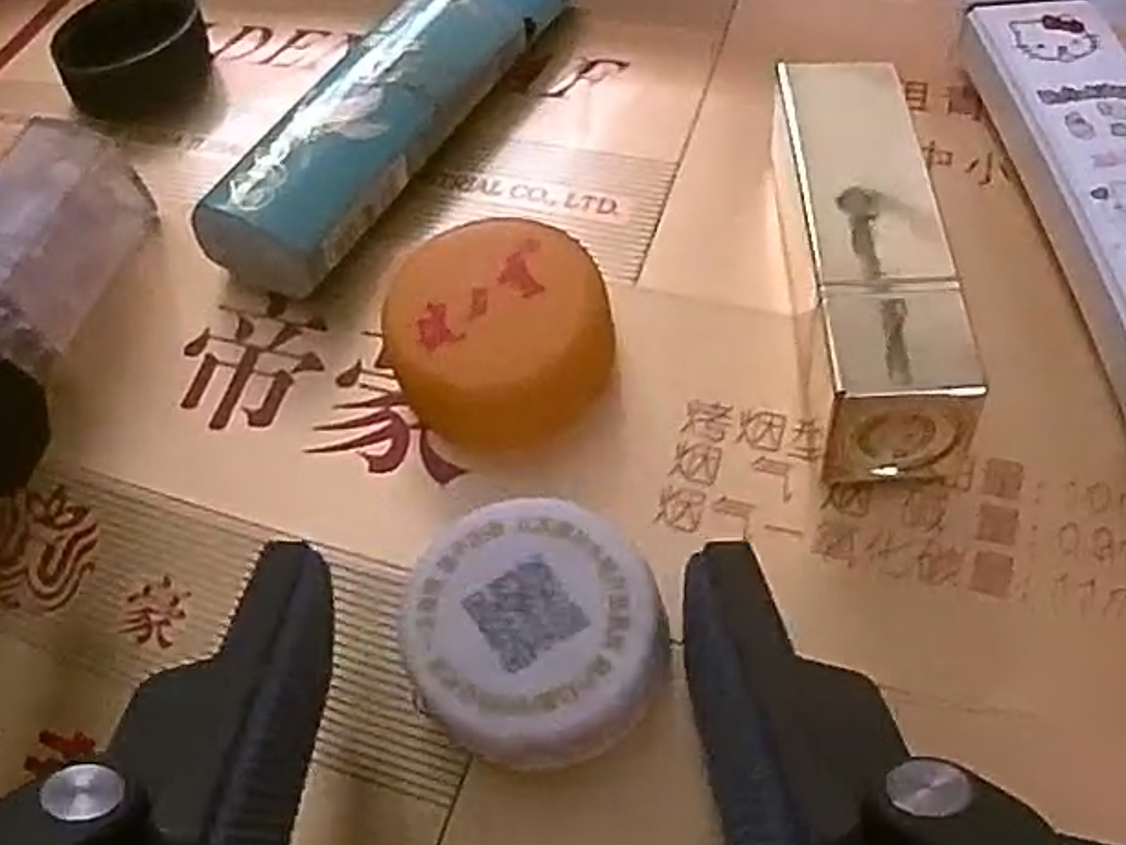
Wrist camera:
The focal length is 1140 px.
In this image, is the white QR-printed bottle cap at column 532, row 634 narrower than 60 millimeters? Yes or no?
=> Yes
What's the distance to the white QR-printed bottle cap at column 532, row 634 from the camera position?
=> About 117 millimeters
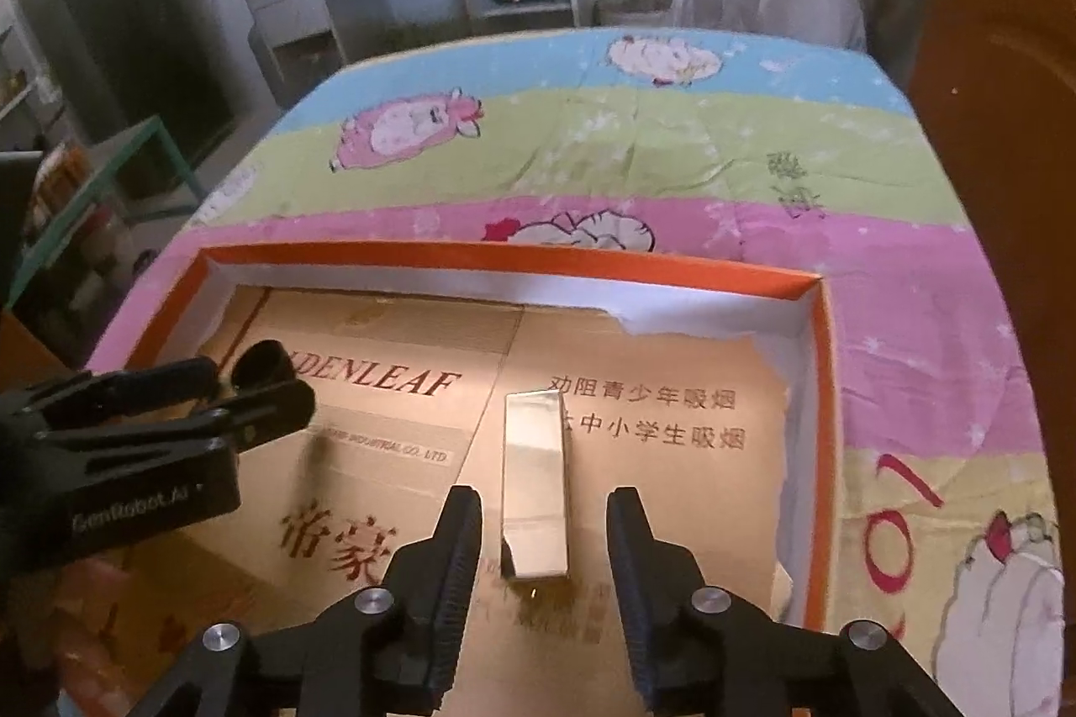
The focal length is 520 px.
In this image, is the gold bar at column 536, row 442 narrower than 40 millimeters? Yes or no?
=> Yes
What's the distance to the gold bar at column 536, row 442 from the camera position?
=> About 151 millimeters
